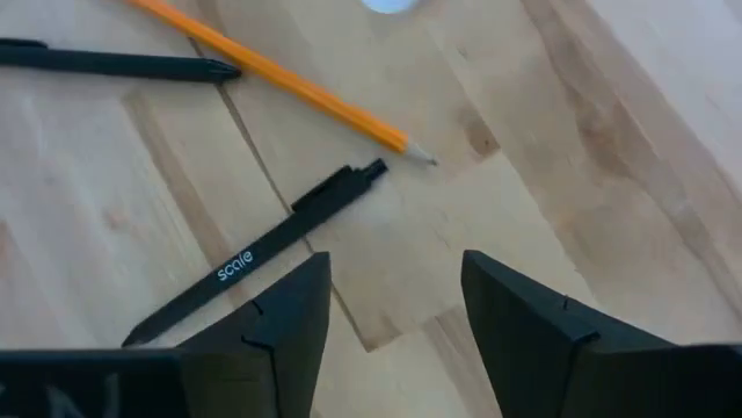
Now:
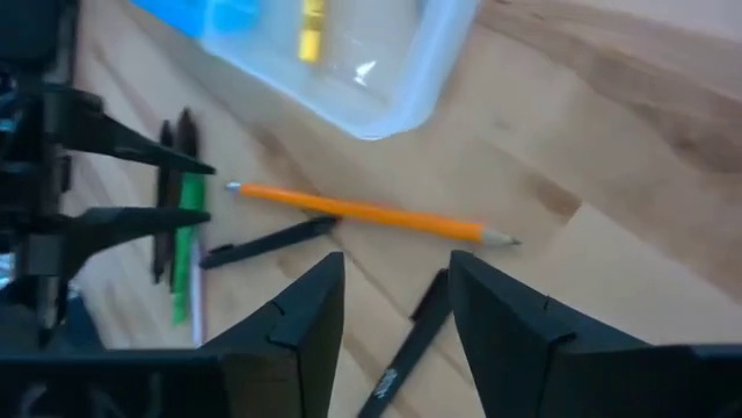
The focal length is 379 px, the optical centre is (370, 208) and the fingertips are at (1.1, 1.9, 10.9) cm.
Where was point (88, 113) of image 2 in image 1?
out of view
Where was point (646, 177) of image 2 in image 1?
[553, 146]
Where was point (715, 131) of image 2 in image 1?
[608, 128]
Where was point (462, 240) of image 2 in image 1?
[381, 143]
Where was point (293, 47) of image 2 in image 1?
out of view
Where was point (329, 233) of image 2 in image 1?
[220, 84]
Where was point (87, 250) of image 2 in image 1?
out of view
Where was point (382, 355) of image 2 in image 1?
[235, 235]
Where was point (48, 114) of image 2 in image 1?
out of view
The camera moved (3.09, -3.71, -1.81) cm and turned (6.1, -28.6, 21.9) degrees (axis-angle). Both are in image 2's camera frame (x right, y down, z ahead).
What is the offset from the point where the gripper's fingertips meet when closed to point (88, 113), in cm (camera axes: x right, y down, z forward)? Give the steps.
Same point in image 1: out of view, so can't triangulate
Depth by eye ≈ 18.9 cm
Right of the camera ≈ -14.3 cm
Down from the camera ≈ -4.8 cm
Offset = (right, down, depth) - fingertips = (-14.3, -4.8, 18.9) - (1.1, 1.9, 10.9) = (-15.4, -6.7, 8.0) cm
Would closing now pinch that exact spot? no
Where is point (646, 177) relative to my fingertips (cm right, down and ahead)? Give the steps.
Same point in image 1: (553, 146)
Lens distortion: small
Without the rotation = (553, 146) rotated by (-6.1, 28.6, -21.9) degrees = (822, 27)
Parallax in x = 822 - 646 = 176 px
Pixels from centre = 822 - 370 = 452 px
Depth = (focal length * move right - pixels from centre * move ahead) / parallax = (379 * 3.09 - 452 * (-1.81)) / 176 = (1171.11 - (-818.12)) / 176 = 1989.23 / 176 = 11.3 cm
Right of the camera = (x - centre x) * depth / focal length = (646 - 370) * 11.3 / 379 = 8.2 cm
Down from the camera = (y - centre y) * depth / focal length = (177 - 208) * 11.3 / 379 = -0.9 cm
Offset = (right, down, depth) - fingertips = (8.2, -0.9, 11.3) - (1.1, 1.9, 10.9) = (7.1, -2.8, 0.4) cm
Would closing now pinch that exact spot? no
